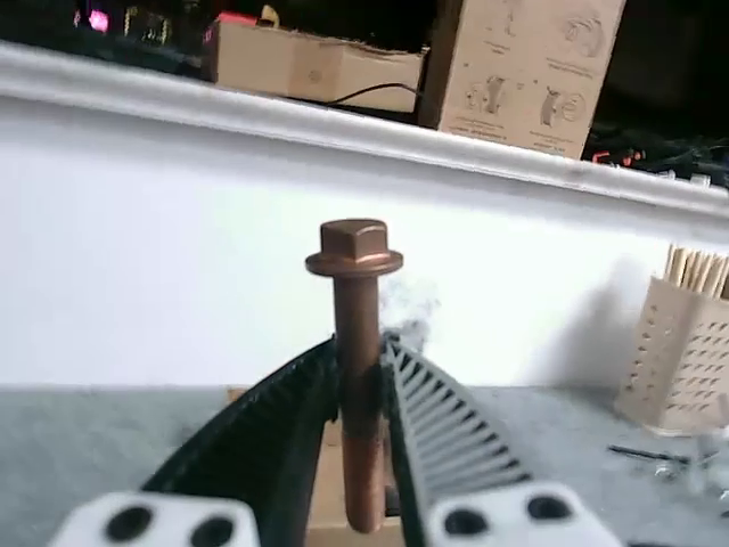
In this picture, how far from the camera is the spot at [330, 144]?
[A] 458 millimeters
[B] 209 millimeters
[A]

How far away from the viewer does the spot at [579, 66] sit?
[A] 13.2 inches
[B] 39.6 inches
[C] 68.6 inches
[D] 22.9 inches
[D]

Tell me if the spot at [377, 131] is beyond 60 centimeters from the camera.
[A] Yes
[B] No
[B]

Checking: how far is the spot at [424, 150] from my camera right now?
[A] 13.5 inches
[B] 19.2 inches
[B]

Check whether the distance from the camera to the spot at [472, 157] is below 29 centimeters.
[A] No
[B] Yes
[A]

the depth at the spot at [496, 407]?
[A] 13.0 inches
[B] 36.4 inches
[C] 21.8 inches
[C]

